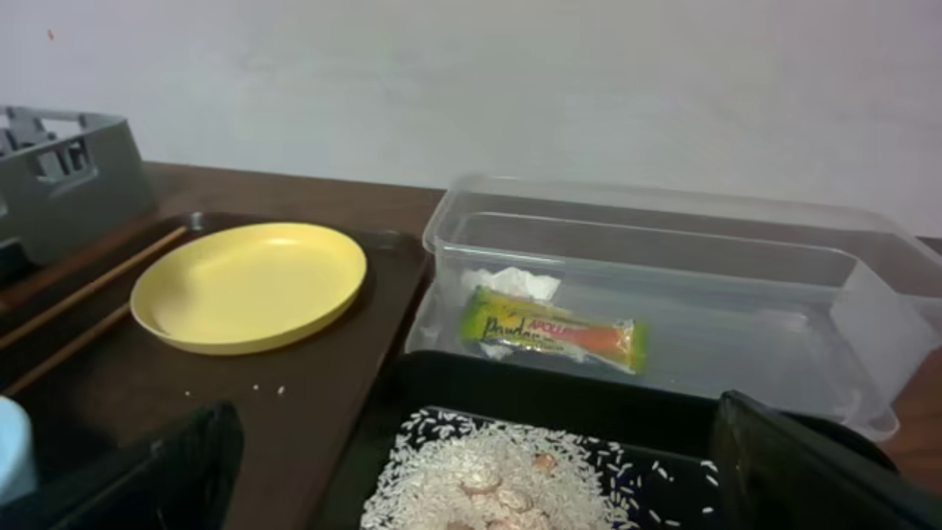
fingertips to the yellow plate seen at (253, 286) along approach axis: 299 millimetres.
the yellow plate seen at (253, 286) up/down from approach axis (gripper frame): 121 millimetres down.
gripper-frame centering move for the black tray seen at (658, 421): 111 millimetres right, then 127 millimetres down.
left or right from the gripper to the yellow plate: Left.
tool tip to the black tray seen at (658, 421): 221 millimetres.
